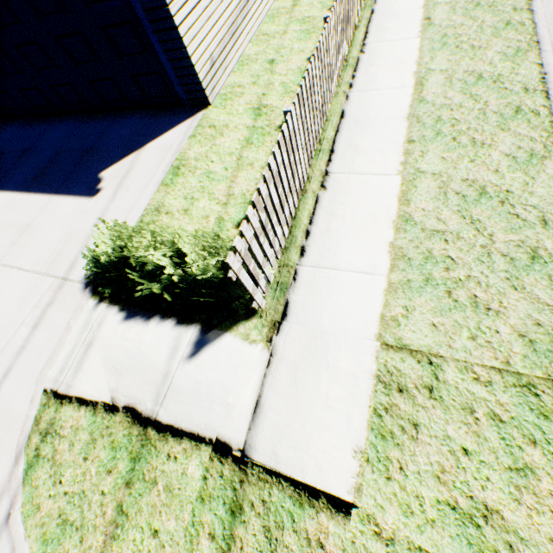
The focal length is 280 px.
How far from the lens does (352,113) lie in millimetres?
5160

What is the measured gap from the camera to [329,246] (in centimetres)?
389

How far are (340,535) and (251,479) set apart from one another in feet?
3.02

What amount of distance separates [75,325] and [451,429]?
5104mm

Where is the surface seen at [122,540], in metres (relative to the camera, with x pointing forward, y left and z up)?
(2.80, 1.56, -2.67)

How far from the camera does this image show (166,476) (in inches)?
117

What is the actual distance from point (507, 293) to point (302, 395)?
8.30ft

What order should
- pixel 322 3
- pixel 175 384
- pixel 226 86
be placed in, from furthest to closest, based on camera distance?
pixel 322 3 → pixel 226 86 → pixel 175 384

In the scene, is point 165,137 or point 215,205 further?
point 165,137

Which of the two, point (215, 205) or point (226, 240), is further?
point (215, 205)

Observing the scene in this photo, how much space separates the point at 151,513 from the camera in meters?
2.85

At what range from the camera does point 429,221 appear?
371 centimetres

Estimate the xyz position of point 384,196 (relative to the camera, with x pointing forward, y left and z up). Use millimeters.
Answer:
(4082, -1588, 1180)

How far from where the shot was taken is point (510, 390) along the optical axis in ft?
8.68

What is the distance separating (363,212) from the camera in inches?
159

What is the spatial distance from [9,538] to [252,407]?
3135 mm

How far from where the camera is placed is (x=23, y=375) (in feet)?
13.5

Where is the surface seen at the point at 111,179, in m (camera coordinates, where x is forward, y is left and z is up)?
(6.16, 3.67, 2.17)

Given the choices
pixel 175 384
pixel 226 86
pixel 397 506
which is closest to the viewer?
pixel 397 506

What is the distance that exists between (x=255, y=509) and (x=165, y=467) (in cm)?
109

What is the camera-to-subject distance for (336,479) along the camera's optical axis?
263cm

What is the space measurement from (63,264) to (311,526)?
563 cm

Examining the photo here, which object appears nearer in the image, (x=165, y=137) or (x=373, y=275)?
(x=373, y=275)
